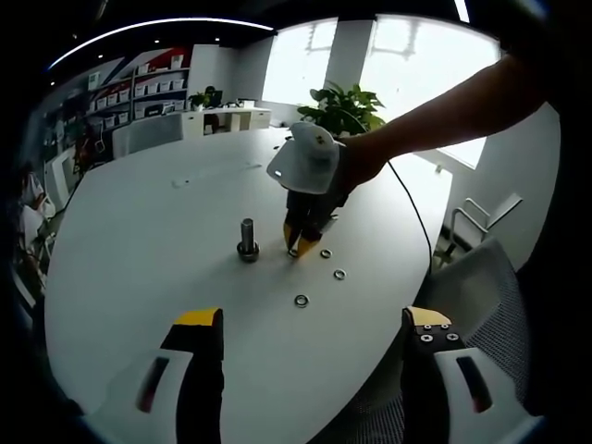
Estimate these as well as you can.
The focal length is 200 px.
Q: distance camera the upright bolt at (248, 240)
(1) 94 centimeters
(2) 62 centimeters
(3) 41 centimeters
(4) 27 centimeters
A: 4
Q: The surface at (154, 249) and the upright bolt at (248, 240): distance?
(1) 18 centimeters
(2) 27 centimeters
A: 1
Q: I need to know: is the surface at (311, 339) nearer the camera than the surface at (259, 185) is?
(1) Yes
(2) No
A: 1
Q: Is it the surface at (139, 240) or the surface at (207, 167) that's farther from the camera?
(1) the surface at (139, 240)
(2) the surface at (207, 167)
A: 2
Q: Depth reading at the surface at (303, 166)?
(1) 30 centimeters
(2) 46 centimeters
(3) 13 centimeters
(4) 20 centimeters
A: 4
Q: Tell me how far into the scene the surface at (204, 152) sits, measured from the camera.
(1) 37 centimeters
(2) 20 centimeters
(3) 68 centimeters
A: 3
Q: How far does the camera sit from the surface at (154, 249)?
(1) 57 centimeters
(2) 86 centimeters
(3) 26 centimeters
(4) 39 centimeters
A: 3
